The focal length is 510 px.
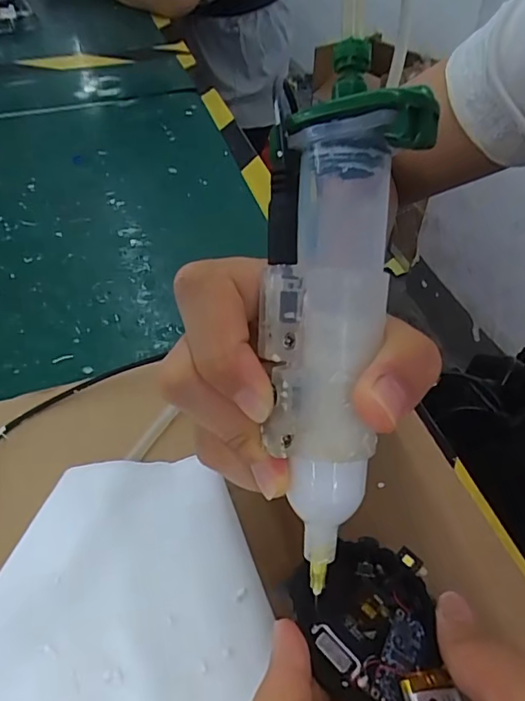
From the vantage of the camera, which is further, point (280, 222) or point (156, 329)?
point (156, 329)

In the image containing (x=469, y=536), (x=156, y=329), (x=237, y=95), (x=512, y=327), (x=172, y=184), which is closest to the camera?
(x=469, y=536)

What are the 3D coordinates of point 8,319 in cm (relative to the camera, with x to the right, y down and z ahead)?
(-15.0, -1.9, 30.3)

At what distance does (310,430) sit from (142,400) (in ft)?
0.423

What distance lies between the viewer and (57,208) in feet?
1.237

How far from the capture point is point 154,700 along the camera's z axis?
6.73 inches

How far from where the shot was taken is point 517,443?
1.144 ft

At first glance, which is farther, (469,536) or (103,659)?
(469,536)

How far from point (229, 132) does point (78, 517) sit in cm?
37.4

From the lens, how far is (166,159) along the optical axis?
431mm

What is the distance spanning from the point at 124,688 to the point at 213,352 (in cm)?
12.3

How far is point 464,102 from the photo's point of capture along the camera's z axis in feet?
0.908

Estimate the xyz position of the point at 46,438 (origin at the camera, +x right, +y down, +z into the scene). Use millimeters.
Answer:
(-102, 42, 242)

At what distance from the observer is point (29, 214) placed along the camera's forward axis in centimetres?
37.2

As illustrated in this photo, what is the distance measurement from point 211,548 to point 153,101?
44.5 cm

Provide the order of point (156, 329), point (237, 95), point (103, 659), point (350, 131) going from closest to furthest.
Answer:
point (350, 131) < point (103, 659) < point (156, 329) < point (237, 95)

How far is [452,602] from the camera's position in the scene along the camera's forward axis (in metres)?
0.173

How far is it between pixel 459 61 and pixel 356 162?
0.193 m

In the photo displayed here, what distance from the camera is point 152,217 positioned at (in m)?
0.372

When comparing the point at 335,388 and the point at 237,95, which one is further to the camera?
the point at 237,95

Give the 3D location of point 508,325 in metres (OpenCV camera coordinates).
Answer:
(0.497, -0.051, 1.038)

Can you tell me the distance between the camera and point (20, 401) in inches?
10.16

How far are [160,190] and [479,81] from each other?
234mm
